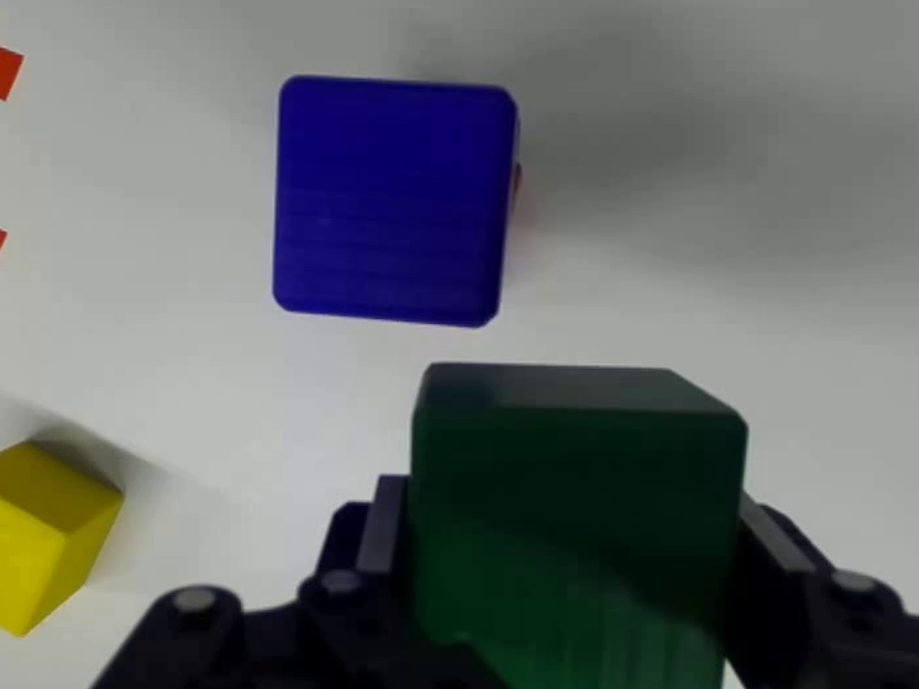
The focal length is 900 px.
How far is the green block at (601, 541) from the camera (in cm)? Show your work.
Actual size ≈ 5.0 cm
Opposite edges: (413, 530), (733, 549)
Apparent size = √((733 − 413)² + (549 − 530)²) = 321 px
Distance = focal length × actual size ÷ apparent size = 900 × 5.0 ÷ 321 = 14.0 cm
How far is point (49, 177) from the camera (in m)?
0.354
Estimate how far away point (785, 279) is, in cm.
32.1
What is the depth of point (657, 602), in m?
0.143
